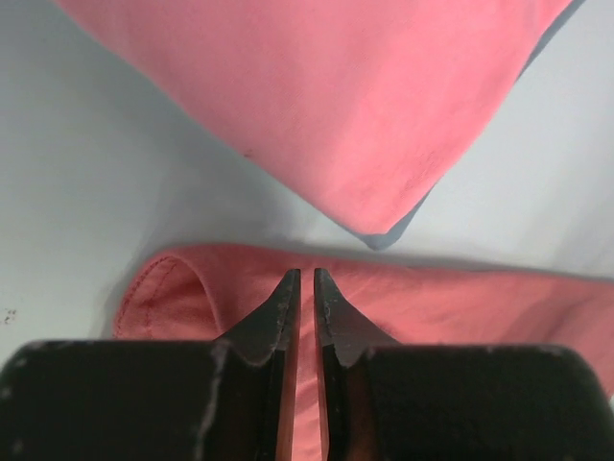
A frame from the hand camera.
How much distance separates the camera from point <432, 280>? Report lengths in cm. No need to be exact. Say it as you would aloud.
Twenty-two centimetres.
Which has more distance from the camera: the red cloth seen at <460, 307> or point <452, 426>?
The red cloth seen at <460, 307>.
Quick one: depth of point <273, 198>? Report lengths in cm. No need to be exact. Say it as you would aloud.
Fifteen centimetres.
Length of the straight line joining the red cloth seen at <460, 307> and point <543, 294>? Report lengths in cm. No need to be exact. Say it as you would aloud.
Ten centimetres.
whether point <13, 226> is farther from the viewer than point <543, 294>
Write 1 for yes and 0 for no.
0
